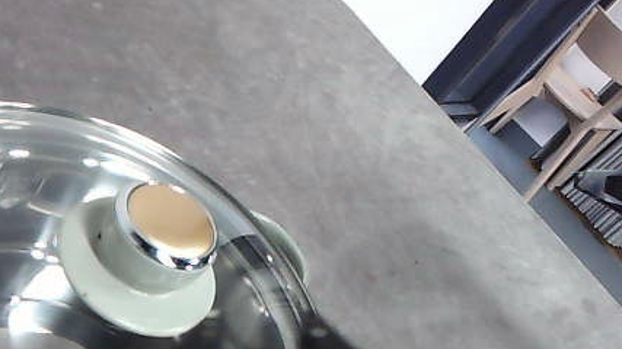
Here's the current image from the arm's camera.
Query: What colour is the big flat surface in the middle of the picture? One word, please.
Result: Grey
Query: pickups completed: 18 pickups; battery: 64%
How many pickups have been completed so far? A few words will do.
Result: 18 pickups
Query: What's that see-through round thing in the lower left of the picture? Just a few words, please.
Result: A glass pot lid
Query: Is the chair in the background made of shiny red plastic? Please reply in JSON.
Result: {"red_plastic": false, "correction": "The chair is a pale, wood-coloured one."}
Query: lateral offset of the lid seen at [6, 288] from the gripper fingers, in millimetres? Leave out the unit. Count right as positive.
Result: -123
